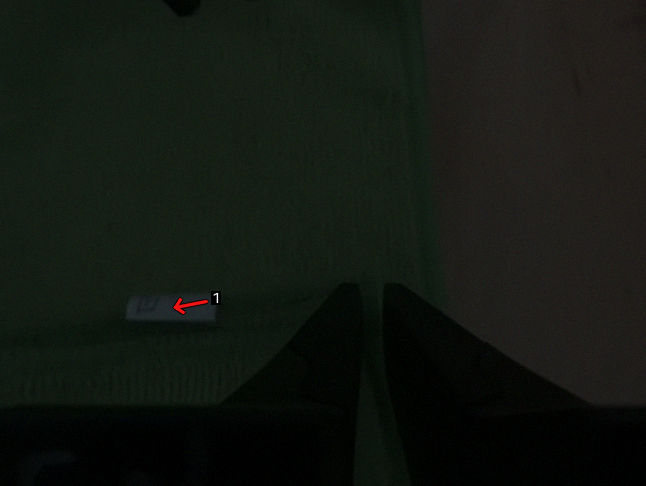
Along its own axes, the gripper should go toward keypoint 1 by 2 inches left and 0 inches down.
